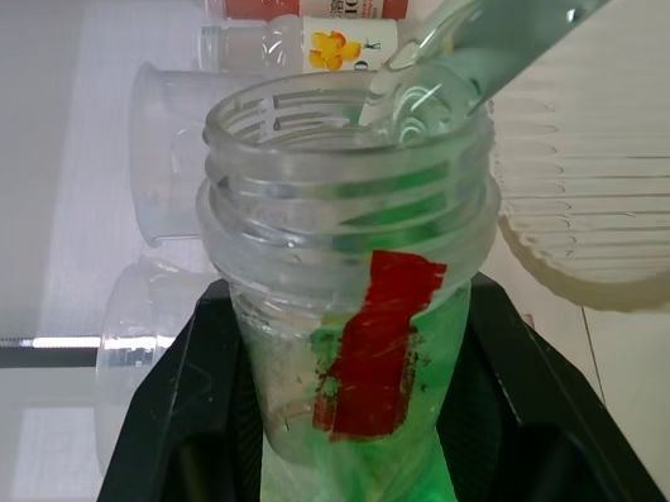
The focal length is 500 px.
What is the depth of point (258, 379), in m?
0.068
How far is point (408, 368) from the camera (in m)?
0.059
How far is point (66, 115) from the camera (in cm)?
67.8
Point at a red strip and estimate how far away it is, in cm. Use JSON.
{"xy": [372, 372], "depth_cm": 5.8}
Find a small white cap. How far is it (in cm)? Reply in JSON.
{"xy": [211, 33], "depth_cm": 42.4}
